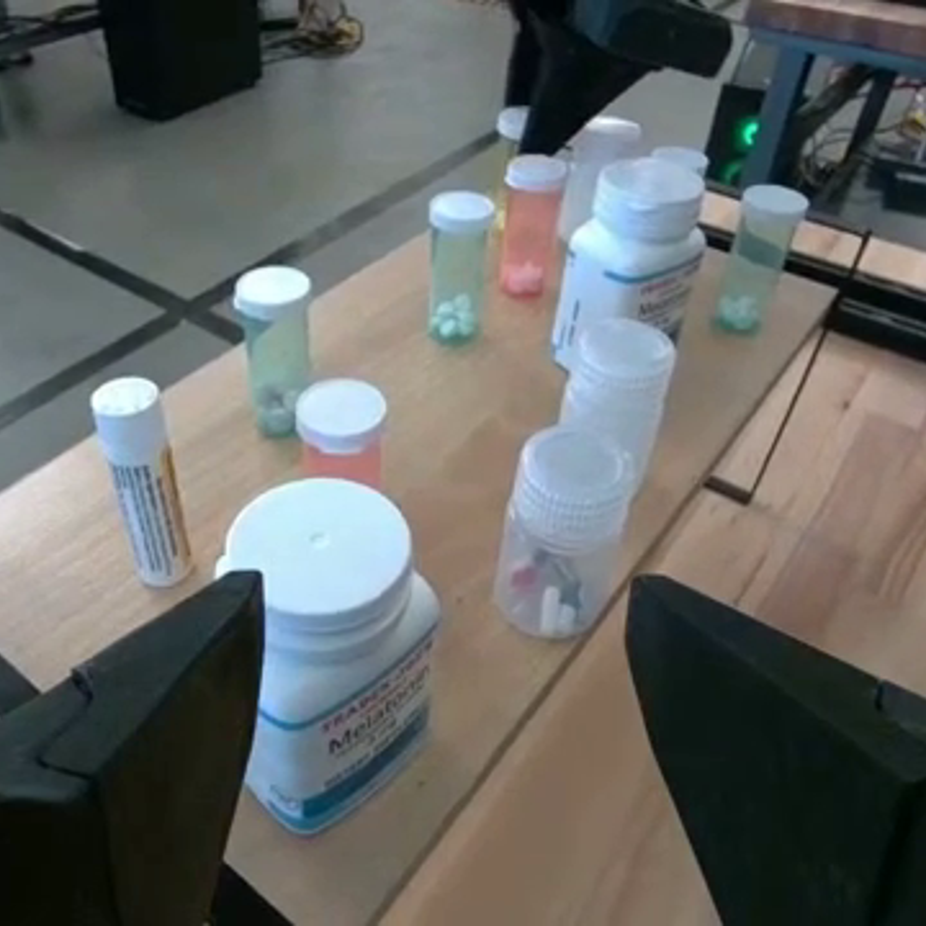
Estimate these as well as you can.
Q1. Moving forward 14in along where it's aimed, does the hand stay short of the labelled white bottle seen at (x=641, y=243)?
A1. No.

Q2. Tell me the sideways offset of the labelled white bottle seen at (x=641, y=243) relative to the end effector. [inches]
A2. 3.3in right.

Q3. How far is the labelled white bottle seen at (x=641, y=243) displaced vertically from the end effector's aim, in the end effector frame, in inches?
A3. 1.1in up.

